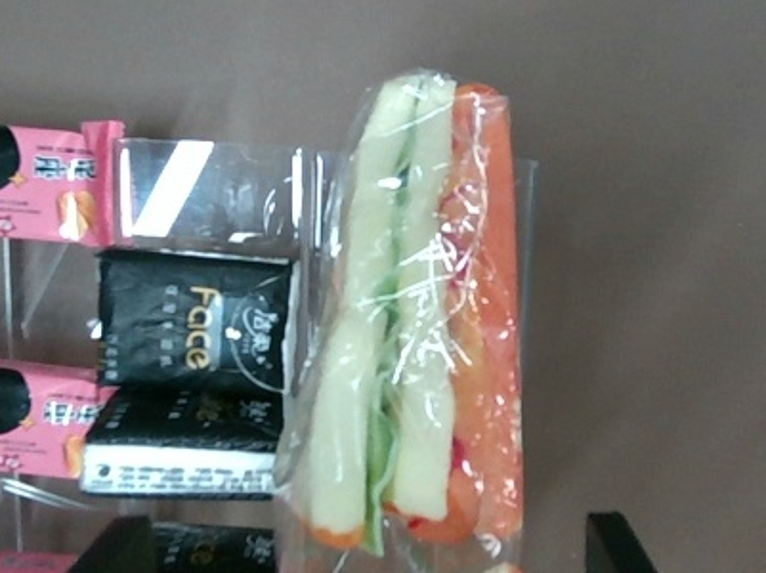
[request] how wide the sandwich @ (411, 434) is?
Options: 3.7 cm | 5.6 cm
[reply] 5.6 cm
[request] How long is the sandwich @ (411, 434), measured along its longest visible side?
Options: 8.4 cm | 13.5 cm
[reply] 13.5 cm
